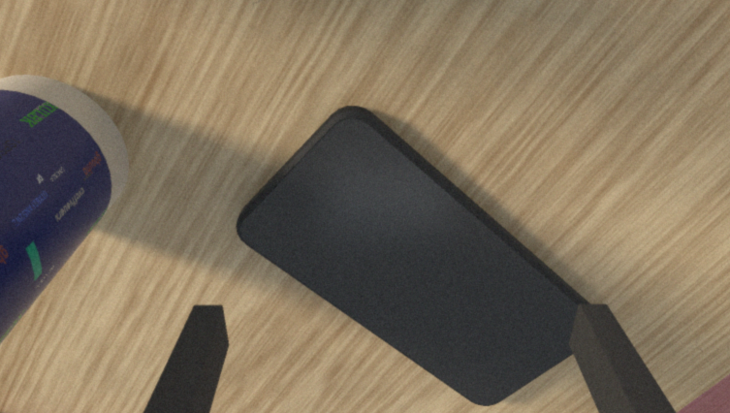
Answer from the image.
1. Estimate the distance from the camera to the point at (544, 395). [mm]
256 mm.
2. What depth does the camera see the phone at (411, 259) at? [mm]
209 mm.
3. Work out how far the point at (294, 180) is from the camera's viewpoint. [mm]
193 mm.
